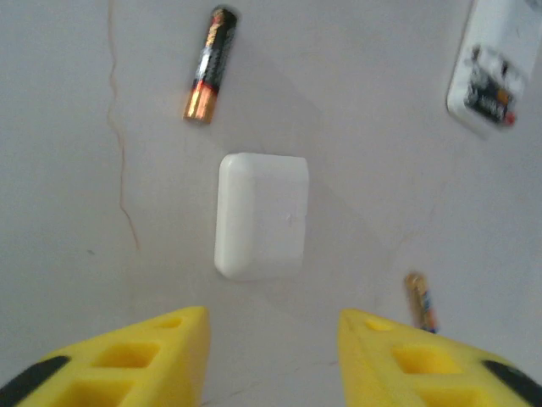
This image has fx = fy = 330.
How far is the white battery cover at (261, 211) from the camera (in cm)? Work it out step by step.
Physical span ≈ 5.6 cm
Edges: (257, 279), (265, 154)
Apparent span = √((265 − 257)² + (279 − 154)²) = 125 px
Depth = focal length × physical span ÷ apparent span = 330 × 5.6 ÷ 125 = 14.8 cm
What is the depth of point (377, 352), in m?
0.066
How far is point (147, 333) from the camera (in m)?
0.073
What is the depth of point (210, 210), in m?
0.137
